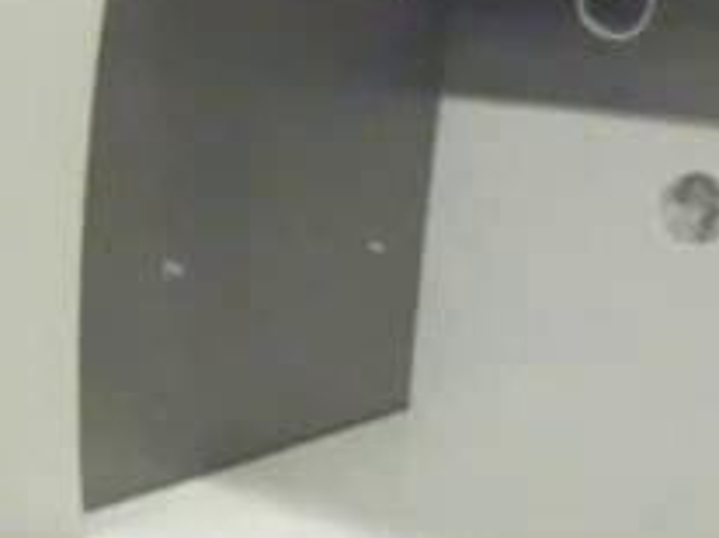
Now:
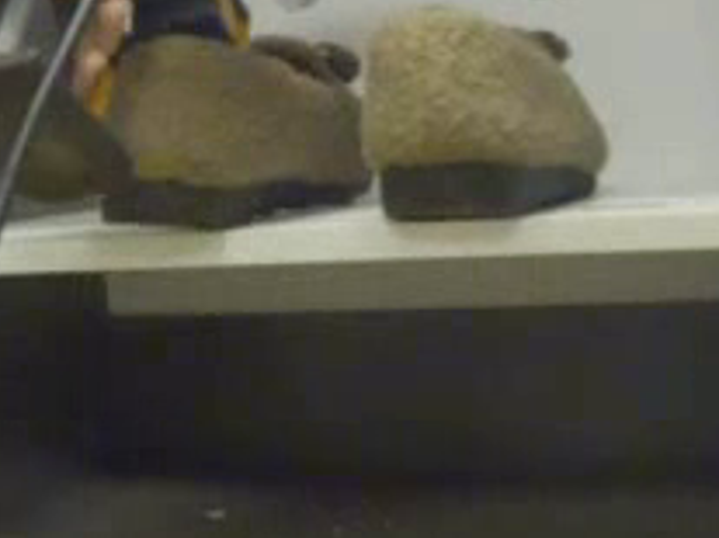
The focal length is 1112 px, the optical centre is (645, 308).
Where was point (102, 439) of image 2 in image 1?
out of view
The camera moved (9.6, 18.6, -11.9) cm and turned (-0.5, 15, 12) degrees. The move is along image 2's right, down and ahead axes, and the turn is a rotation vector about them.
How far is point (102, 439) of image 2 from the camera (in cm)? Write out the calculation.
Match in image 1: out of view, so can't triangulate
Estimated depth: about 69.9 cm
